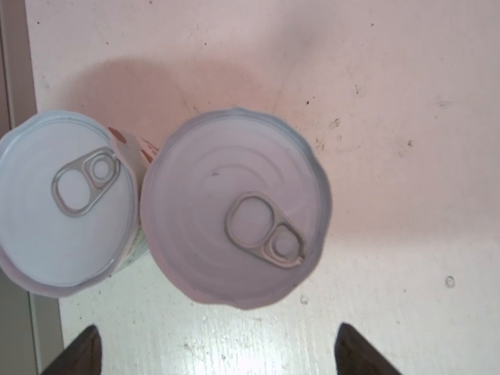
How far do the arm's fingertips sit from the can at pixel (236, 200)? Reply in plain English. The gap from the gripper tips to the can at pixel (236, 200) is around 4.7 centimeters.
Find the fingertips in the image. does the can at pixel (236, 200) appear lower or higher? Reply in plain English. In the image, the can at pixel (236, 200) appears higher than the fingertips.
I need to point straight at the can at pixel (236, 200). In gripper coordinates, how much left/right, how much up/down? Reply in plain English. The alignment correction needed for the can at pixel (236, 200) in gripper coordinates is 1.1 centimeters right and 2.9 centimeters up.
